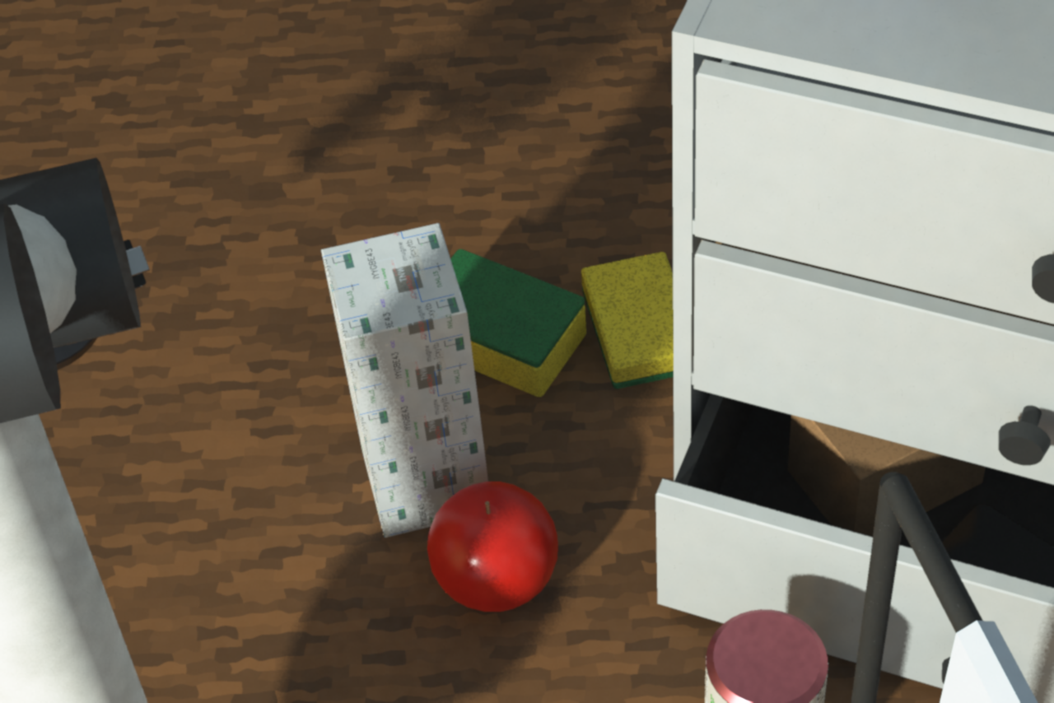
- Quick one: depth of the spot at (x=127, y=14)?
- about 5.4 ft
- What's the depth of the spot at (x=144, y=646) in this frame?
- about 4.2 ft
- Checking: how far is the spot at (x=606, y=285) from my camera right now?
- about 4.6 ft
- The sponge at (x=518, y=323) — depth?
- about 4.5 ft
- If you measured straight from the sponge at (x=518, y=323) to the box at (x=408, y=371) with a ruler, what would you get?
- about 0.6 ft
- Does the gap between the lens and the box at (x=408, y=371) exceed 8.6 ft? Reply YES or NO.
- NO
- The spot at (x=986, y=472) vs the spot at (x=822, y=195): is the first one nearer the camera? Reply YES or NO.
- NO
